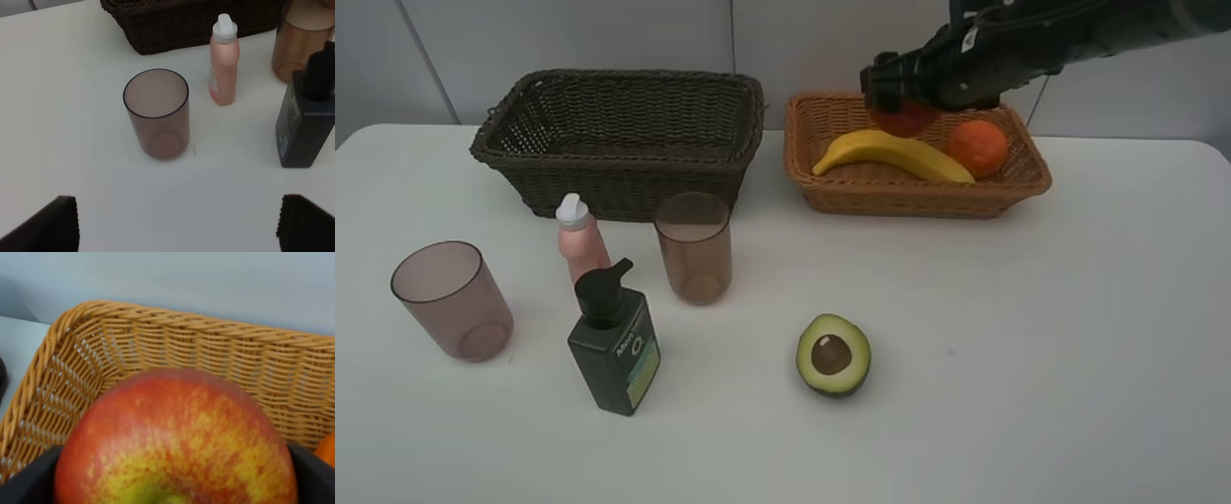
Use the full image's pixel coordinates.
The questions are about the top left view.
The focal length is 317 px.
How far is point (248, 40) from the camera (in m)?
0.532
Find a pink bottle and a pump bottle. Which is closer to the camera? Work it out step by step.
Pink bottle: pixel (223, 63), depth ≈ 38.5 cm
Pump bottle: pixel (307, 122), depth ≈ 31.0 cm
Depths: 31.0 < 38.5
Closer: pump bottle
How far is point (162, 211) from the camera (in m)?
0.372
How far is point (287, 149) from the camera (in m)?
0.364
